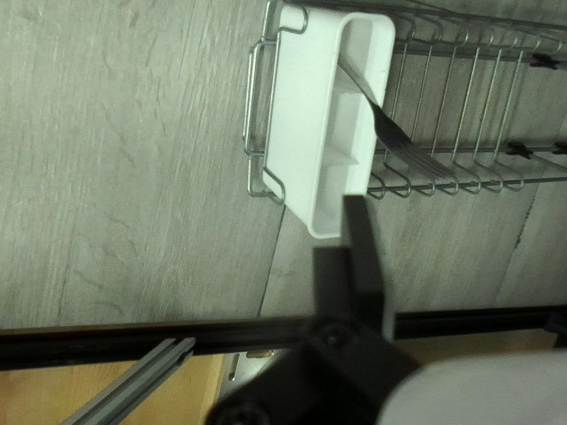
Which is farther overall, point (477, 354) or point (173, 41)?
point (477, 354)

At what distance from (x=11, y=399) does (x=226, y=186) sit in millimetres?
249

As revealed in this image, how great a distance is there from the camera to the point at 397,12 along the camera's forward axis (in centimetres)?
50.4

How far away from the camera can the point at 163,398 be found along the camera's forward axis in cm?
57.0

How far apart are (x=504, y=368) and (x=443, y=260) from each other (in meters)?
0.59

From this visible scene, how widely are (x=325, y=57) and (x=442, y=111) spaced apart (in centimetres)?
21.0

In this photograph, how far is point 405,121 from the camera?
0.55 m

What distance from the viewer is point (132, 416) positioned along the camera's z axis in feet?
1.85

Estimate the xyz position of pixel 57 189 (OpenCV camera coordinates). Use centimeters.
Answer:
(-16.5, -1.7, 45.0)

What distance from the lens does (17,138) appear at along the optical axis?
1.391 ft

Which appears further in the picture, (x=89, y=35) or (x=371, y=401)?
(x=89, y=35)

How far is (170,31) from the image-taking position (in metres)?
0.44

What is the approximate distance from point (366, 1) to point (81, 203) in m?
0.28

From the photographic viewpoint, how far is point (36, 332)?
0.49 metres

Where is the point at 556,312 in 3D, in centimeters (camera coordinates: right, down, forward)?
(34.5, 12.7, 75.9)

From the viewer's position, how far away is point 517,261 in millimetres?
703

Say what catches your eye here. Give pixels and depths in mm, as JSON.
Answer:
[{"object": "white holder", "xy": [313, 122], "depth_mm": 408}]

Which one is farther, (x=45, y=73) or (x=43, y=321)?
(x=43, y=321)
